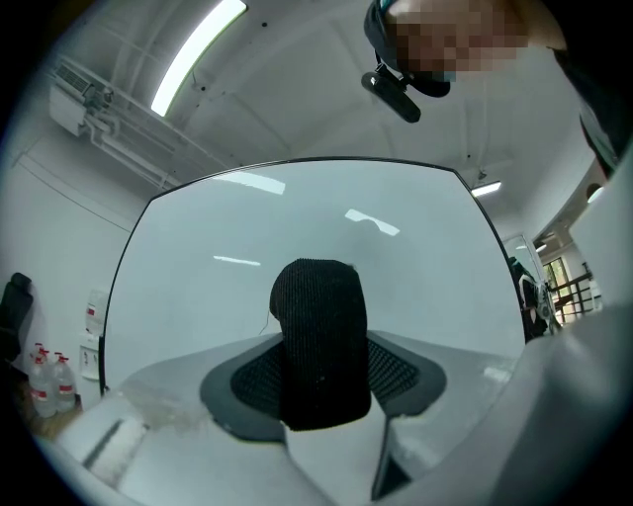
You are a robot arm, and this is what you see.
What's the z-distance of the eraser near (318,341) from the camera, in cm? 7.6 cm
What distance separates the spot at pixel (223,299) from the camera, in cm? 22.7 cm
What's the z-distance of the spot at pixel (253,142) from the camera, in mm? 1871 mm
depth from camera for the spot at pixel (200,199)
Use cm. 34.9 cm
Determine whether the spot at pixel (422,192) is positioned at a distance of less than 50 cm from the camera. yes
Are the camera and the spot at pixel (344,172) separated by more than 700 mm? no
